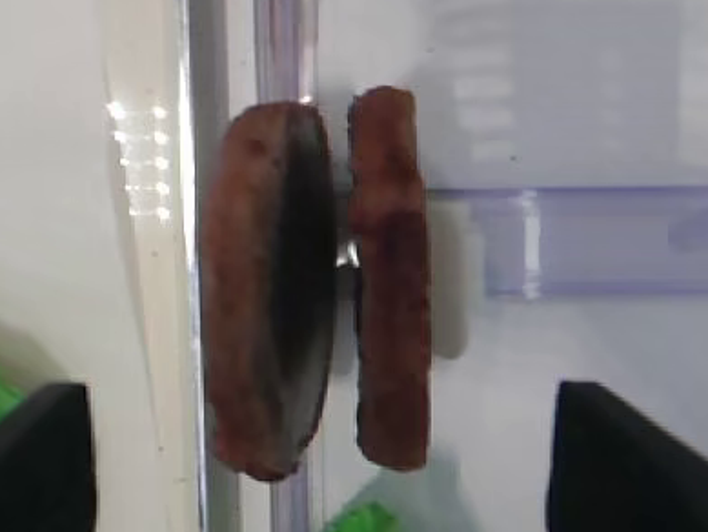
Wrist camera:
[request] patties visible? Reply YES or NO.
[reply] YES.
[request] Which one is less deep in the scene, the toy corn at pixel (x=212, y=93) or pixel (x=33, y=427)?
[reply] I can't tell, because I don't see any toy corn.
